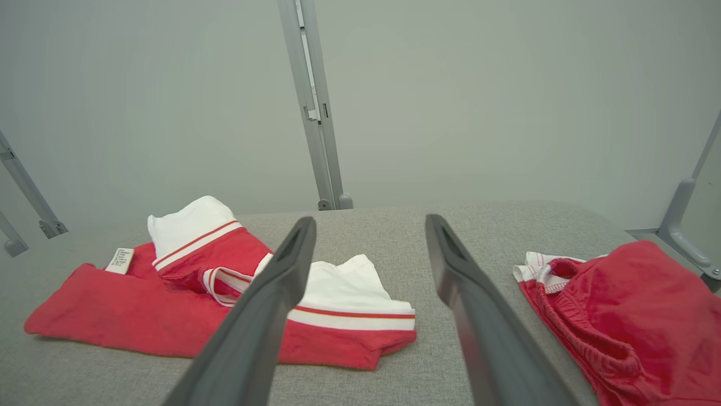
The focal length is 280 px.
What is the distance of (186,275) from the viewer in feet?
0.92

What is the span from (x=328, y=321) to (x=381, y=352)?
0.05 meters

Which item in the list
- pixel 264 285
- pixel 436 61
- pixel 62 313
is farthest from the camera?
pixel 436 61

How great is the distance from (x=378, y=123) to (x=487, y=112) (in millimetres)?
267

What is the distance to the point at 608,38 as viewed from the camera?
1.889ft

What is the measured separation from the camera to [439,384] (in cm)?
21.4

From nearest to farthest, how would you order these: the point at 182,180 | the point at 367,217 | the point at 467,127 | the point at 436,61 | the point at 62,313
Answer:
1. the point at 62,313
2. the point at 367,217
3. the point at 436,61
4. the point at 467,127
5. the point at 182,180

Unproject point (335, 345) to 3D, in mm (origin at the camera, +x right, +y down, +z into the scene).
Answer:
(-20, 119, 232)

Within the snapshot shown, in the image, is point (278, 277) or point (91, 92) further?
point (91, 92)

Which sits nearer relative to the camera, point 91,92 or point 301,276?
point 301,276

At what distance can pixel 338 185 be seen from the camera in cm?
80.6

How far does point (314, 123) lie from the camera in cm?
72.3

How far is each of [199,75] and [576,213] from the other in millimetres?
846

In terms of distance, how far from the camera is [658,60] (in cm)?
58.1

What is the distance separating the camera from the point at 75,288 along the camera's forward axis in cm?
30.5

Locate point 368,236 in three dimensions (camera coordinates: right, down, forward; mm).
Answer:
(13, 48, 398)

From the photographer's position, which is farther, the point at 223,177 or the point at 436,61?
the point at 223,177

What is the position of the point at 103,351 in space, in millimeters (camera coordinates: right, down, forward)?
(-258, 150, 269)

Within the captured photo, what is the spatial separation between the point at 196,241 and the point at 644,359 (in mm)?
422

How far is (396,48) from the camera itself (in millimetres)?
629

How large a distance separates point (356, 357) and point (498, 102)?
0.66 metres

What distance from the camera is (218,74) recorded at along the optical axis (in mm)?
677

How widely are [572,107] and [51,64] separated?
1.33m
